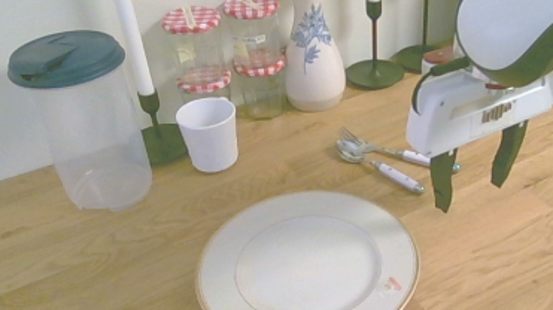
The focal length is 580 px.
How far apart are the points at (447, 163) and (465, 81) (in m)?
0.10
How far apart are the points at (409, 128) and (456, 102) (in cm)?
5.6
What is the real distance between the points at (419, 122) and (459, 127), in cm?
4.9
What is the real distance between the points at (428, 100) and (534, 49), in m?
0.17
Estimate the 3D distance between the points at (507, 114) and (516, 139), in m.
0.06
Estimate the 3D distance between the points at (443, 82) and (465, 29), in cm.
13.0
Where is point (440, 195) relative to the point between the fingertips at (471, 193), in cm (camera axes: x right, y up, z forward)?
-4.2, -0.2, -2.9
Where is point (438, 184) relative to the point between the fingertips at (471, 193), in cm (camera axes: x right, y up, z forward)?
-4.5, 1.2, -4.0
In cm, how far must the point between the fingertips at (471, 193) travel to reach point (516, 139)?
8.4
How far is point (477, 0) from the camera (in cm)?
43.4
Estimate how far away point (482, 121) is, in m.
0.62
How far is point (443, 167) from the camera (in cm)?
64.4
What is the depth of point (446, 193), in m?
0.67
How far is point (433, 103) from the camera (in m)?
0.57
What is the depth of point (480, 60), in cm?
45.0
